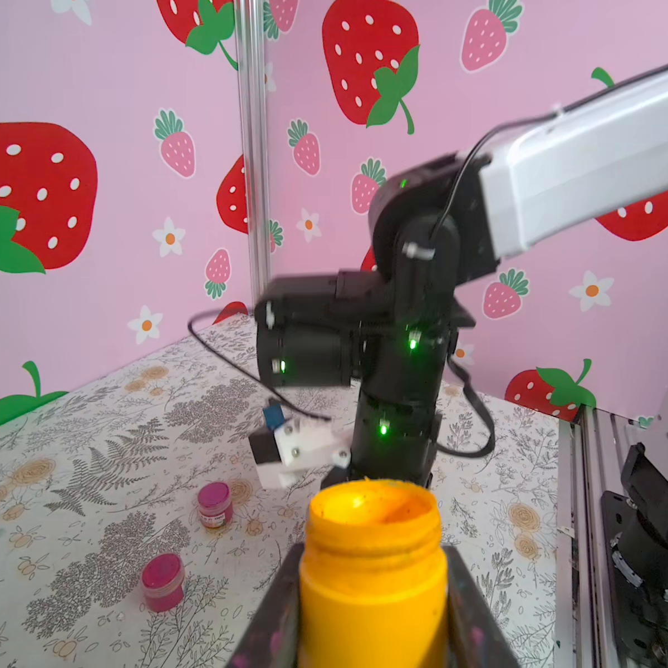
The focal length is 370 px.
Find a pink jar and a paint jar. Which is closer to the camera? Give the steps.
Pink jar: pixel (214, 497), depth ≈ 39.5 cm
Paint jar: pixel (373, 560), depth ≈ 6.5 cm
Comparison: 6.5 < 39.5
Answer: paint jar
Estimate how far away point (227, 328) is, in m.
0.775
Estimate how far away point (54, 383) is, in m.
0.544
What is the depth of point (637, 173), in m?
0.208
